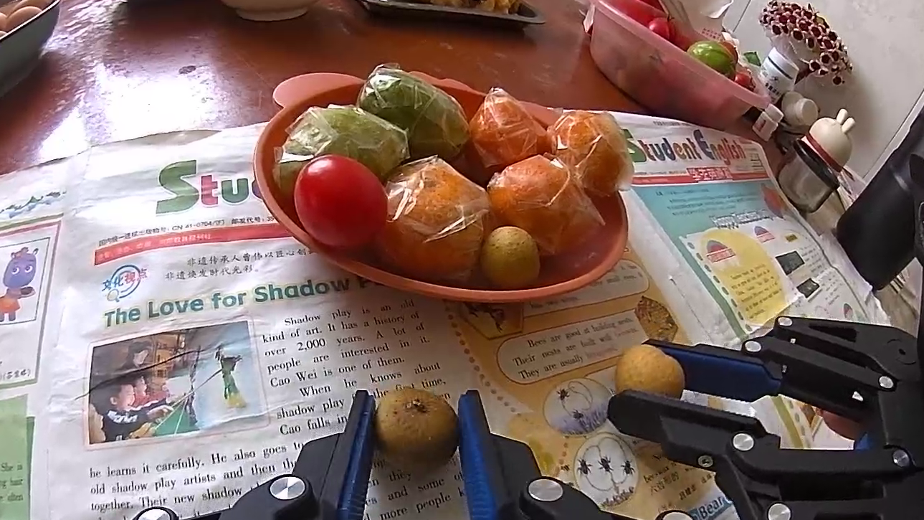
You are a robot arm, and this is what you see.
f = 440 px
Input: the depth at the orange bowl near <567, 272>?
Output: 162 mm
Input: How wide does the hand have to open to take the red tomato near <340, 200>?
Output: 28 mm
Input: How far away from the viewer does the red tomato near <340, 200> sit?
Output: 123 mm
Input: For the newspaper near <89, 339> and the green fruit near <707, 52>, whose distance to the camera is larger?
Output: the green fruit
